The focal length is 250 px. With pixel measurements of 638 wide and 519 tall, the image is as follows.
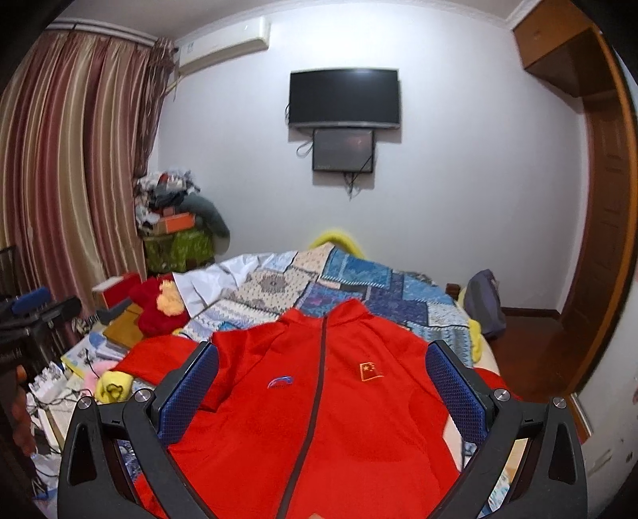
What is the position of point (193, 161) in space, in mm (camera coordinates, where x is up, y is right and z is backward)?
(913, -1081, -1715)

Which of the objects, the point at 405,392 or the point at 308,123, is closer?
the point at 405,392

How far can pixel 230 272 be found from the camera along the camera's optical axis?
3.109ft

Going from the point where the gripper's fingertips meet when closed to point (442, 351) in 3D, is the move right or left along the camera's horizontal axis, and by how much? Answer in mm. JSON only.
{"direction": "right", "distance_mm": 51}

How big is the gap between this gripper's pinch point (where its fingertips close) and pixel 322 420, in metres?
0.302

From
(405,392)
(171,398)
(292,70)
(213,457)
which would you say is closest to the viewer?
(171,398)

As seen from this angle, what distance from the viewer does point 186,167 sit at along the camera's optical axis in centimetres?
174.5

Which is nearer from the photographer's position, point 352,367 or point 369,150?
point 352,367

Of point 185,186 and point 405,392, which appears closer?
point 405,392

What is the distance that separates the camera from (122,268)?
141.6 centimetres

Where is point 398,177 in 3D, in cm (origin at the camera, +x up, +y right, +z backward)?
(60.7, 50.0, -146.9)

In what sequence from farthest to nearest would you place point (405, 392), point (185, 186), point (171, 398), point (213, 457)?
point (185, 186) → point (405, 392) → point (213, 457) → point (171, 398)

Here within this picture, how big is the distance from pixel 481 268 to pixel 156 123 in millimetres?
3009

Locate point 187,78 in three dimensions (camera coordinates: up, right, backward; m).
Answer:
(1.725, -1.210, -1.451)

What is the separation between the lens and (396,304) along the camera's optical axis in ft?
2.373

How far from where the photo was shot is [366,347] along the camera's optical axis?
51.2 centimetres

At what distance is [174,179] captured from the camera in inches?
59.27

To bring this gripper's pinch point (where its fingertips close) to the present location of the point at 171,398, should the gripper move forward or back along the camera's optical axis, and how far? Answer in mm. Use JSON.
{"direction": "back", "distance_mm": 64}

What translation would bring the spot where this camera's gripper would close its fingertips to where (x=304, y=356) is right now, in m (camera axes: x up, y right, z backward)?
(-0.159, -0.041, -0.403)

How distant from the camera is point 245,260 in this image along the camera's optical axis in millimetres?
1035

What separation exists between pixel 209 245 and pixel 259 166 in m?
0.742

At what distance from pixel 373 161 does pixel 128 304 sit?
1663 millimetres

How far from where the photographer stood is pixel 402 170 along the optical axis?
1447 millimetres

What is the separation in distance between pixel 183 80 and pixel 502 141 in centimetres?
267.8

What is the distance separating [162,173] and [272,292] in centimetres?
151.0

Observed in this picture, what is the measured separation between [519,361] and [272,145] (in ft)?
7.257

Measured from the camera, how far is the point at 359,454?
25.7cm
